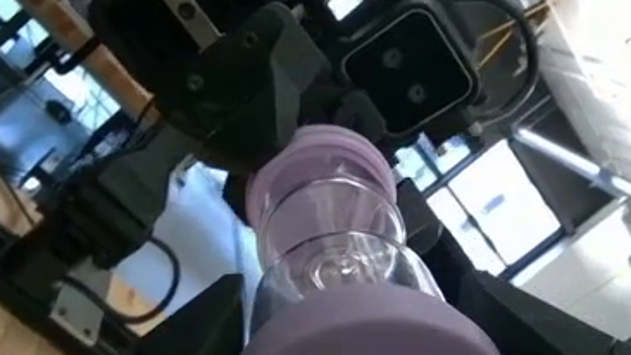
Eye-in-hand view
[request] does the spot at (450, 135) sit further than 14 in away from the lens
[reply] no
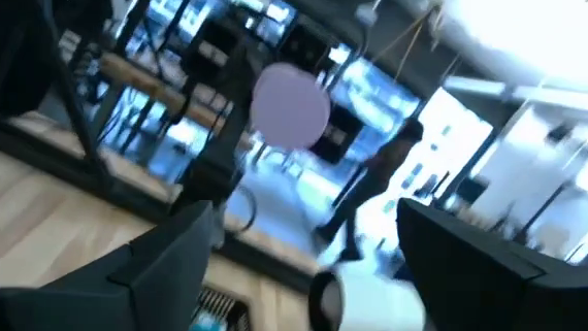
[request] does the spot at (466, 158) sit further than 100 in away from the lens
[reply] yes
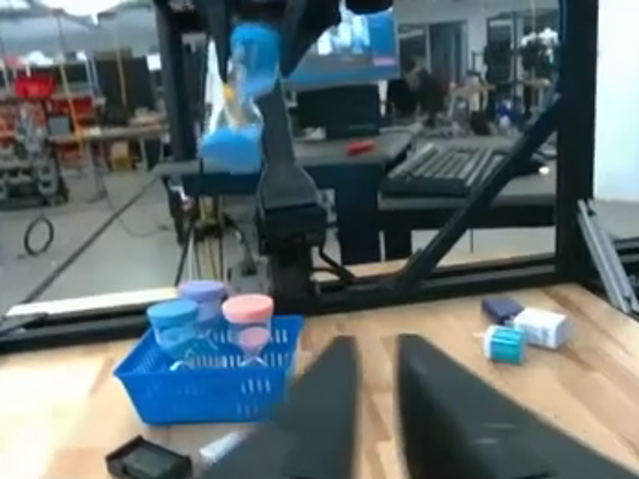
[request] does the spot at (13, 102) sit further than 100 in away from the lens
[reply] yes
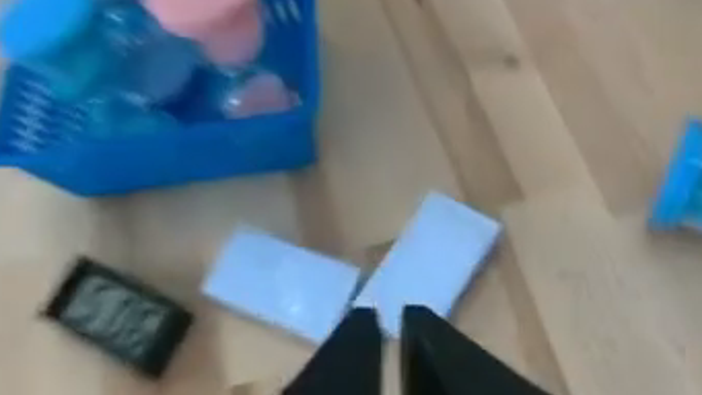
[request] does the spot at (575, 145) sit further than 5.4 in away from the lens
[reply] yes
